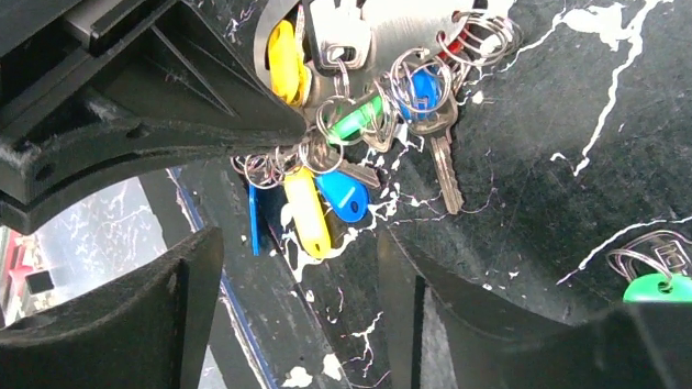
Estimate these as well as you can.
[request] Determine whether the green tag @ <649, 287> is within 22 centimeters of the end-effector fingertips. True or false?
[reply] True.
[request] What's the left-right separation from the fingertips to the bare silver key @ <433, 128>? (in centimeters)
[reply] 5.1 centimeters to the right.
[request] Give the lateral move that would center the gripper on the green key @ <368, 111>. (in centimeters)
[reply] 2.9 centimeters to the right.
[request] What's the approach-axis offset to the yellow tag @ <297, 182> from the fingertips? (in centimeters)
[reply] About 7.4 centimeters.
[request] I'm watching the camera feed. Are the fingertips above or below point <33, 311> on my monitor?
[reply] Above.
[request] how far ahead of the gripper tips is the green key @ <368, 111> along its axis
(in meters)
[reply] About 0.074 meters.
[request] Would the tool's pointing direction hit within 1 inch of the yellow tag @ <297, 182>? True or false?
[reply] False.
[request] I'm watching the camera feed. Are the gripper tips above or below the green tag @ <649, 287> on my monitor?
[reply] Above.
